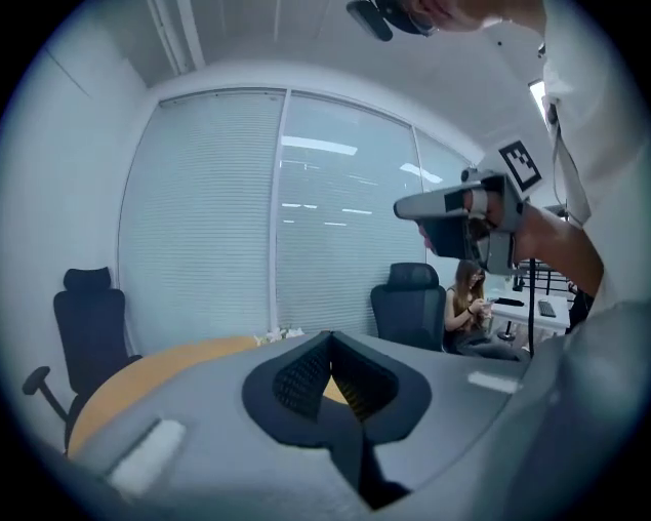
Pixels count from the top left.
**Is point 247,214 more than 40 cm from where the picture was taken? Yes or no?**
Yes

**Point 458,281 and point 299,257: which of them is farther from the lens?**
Point 458,281

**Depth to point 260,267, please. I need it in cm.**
Approx. 80.2 cm

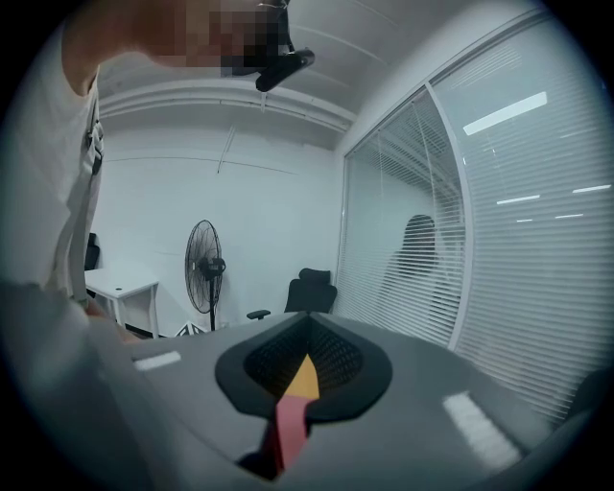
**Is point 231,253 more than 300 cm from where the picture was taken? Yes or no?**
No

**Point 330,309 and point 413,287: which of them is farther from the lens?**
Point 330,309

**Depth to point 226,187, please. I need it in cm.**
Approx. 139.9 cm

